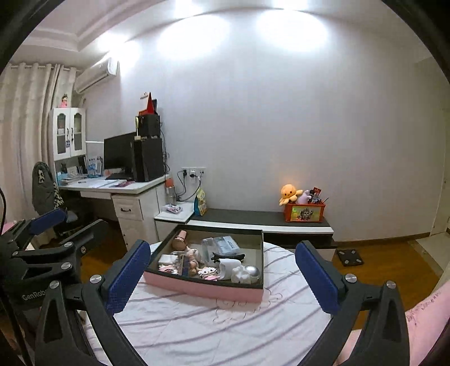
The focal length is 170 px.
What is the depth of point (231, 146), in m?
1.456
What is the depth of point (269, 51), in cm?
113.9
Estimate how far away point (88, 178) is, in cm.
171.6
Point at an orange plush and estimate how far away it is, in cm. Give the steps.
Location: (289, 193)
Endpoints: (284, 204), (294, 186)
Apparent size = sqrt((294 - 284)**2 + (204 - 186)**2) = 21 px
Real size ~ 16.0 cm
Distance = focal length * real size / apparent size = 170 * 16.0 / 21 = 129.5 cm
